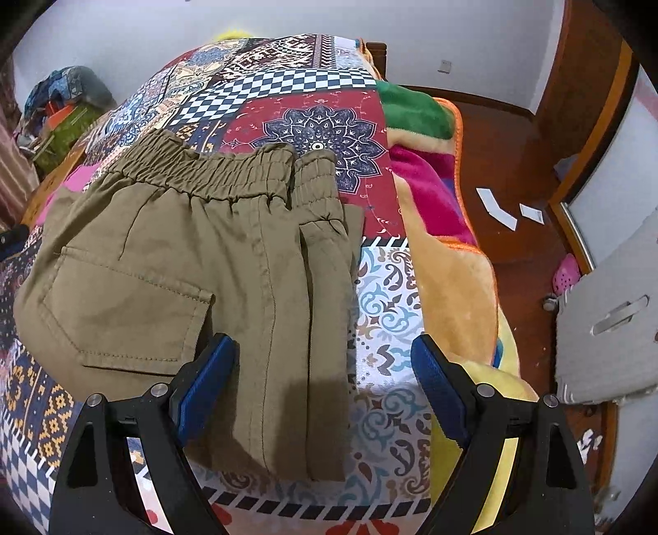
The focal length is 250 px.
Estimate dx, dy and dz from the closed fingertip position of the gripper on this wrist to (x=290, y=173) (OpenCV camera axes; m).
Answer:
(-0.021, -0.099, 0.023)

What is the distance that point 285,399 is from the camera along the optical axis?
0.093 metres

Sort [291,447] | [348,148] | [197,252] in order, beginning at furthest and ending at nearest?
1. [348,148]
2. [197,252]
3. [291,447]

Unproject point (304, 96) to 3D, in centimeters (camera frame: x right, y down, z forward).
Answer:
(-2.0, -20.4, 24.3)

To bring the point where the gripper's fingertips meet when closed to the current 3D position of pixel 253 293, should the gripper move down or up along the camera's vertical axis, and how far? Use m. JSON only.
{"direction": "up", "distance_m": 0.027}

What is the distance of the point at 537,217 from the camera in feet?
2.571

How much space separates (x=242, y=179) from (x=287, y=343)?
106mm

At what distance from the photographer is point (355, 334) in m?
0.127

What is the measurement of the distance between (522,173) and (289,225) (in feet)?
4.534

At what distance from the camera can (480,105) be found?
1233 mm

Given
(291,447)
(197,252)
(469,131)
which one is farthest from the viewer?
(469,131)

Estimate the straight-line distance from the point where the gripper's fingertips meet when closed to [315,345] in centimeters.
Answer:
2.3

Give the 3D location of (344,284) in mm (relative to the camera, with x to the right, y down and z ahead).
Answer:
(11, 5, 121)

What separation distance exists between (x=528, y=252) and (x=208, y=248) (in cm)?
103.3

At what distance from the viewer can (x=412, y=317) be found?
0.130 metres

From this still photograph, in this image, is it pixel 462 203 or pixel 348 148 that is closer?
pixel 348 148

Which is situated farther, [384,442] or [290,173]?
[290,173]

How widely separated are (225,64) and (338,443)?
574 mm

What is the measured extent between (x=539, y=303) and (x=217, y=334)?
0.963 m

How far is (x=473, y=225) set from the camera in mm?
805

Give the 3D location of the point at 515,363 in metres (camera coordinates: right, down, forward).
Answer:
(0.207, 0.096, 0.199)

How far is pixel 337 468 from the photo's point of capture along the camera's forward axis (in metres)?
0.082

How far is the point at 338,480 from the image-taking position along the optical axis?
81mm

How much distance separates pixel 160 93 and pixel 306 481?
0.719m

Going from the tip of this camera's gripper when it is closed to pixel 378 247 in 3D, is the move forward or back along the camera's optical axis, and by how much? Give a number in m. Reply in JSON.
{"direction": "forward", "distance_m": 0.032}

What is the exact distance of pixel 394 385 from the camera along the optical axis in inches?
4.31

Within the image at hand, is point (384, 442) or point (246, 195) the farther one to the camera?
point (246, 195)
